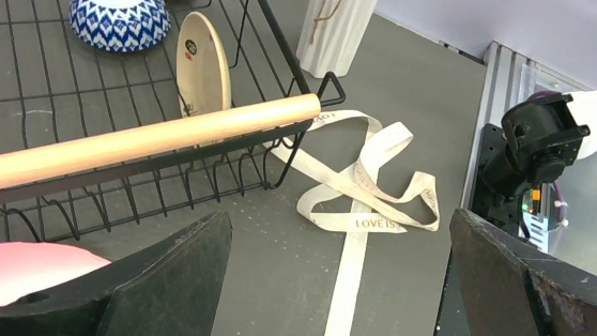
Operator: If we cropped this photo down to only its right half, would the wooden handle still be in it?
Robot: No.
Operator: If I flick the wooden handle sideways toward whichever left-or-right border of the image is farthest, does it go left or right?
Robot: Right.
